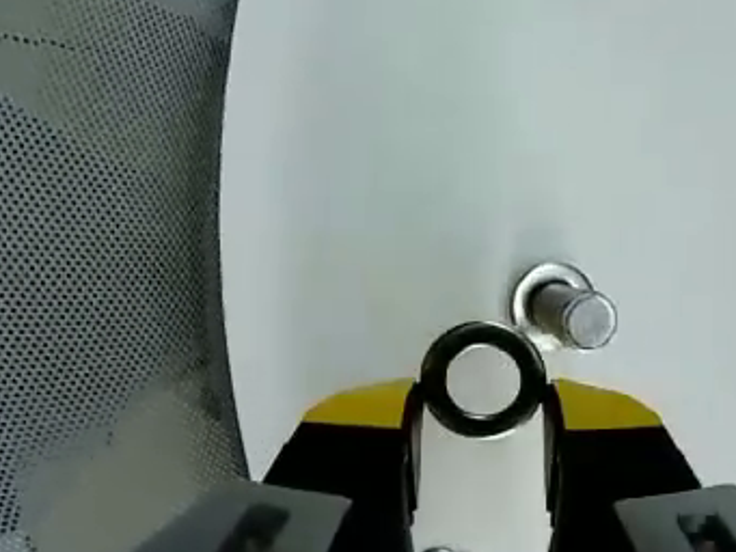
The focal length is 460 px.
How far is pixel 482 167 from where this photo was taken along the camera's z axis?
0.19 meters

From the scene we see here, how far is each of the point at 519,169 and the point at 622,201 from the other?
0.168ft

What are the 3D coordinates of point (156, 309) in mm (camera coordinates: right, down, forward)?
(-113, 22, 225)

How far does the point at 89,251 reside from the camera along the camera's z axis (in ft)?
0.64

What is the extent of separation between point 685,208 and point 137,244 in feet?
0.89

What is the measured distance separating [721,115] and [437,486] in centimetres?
23.6

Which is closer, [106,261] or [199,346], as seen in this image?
[106,261]

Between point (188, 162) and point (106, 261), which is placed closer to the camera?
point (106, 261)

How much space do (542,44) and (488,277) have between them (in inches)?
4.56

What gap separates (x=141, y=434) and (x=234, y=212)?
0.463ft

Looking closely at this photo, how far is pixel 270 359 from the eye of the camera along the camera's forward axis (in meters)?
0.22

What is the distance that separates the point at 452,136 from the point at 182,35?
161 mm

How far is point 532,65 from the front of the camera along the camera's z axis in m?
0.19

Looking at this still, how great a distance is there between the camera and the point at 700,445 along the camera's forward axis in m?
0.18

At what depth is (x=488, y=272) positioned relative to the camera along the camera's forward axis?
0.639 ft

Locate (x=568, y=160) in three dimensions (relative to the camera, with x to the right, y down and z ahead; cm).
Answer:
(9.0, -5.1, 18.6)

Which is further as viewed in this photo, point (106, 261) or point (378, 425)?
point (106, 261)

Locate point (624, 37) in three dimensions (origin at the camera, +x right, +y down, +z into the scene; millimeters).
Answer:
(126, -117, 177)

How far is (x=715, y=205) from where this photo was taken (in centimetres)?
17.2

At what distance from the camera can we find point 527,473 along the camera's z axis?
0.639 feet

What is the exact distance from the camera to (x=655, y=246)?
18.0cm
